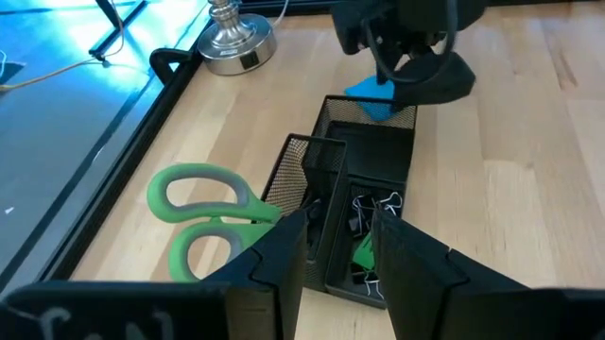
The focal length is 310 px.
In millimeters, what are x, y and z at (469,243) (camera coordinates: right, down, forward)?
(153, 65, 284)

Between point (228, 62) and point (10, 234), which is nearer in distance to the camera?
point (228, 62)

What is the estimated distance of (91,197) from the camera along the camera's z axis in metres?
0.374

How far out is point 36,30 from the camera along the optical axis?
2889 millimetres

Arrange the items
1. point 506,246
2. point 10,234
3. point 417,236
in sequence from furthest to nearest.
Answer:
point 10,234, point 506,246, point 417,236

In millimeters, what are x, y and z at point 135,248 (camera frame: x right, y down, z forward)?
(-191, 85, 343)

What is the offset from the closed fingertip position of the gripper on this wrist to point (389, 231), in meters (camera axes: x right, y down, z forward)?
(0.014, -0.003, -0.023)

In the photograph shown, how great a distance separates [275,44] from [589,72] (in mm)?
435

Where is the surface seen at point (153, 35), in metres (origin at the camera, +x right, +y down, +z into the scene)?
(-1.254, -1.144, 2.509)

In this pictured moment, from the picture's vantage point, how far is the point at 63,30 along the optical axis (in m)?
2.805

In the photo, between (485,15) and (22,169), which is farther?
(22,169)

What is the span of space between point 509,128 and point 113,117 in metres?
2.201

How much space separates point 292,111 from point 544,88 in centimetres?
31.8

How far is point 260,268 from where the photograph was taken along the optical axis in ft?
0.211

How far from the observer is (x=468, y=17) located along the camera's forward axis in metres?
0.228

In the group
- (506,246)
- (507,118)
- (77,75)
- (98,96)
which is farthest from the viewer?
(77,75)

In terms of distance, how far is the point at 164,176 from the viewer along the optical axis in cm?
16.2

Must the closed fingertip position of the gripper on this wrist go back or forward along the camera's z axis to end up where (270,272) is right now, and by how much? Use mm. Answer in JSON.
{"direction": "back", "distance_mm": 46}

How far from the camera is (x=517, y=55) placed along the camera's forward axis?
413mm

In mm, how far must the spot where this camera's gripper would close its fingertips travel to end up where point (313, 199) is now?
193

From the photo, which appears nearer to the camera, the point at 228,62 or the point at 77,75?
the point at 228,62

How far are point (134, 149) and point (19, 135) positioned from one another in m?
2.320

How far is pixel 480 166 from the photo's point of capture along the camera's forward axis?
1.073ft

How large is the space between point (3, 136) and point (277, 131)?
8.445 feet

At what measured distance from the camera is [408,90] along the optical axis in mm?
299

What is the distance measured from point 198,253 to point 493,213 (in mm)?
302

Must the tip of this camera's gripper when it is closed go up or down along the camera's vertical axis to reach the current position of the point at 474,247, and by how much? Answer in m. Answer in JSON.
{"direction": "down", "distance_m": 0.050}
